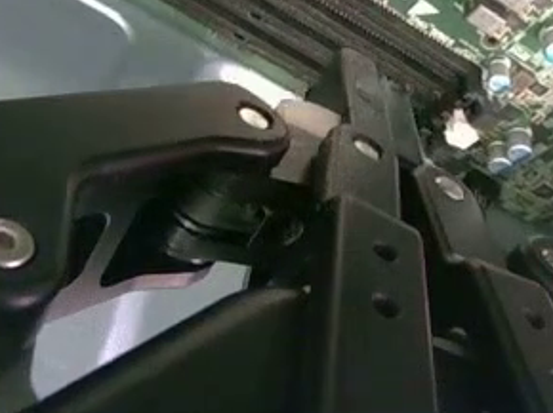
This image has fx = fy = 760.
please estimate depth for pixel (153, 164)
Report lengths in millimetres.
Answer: 95 mm from the camera.
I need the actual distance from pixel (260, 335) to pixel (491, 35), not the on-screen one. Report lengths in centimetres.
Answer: Just about 16.6 cm.
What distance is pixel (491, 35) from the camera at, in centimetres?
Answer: The depth is 22.0 cm.
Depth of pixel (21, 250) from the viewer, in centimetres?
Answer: I'd say 7.2 cm.
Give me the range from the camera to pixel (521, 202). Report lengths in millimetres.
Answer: Approximately 280 mm.
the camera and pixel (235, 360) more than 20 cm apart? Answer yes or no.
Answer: no
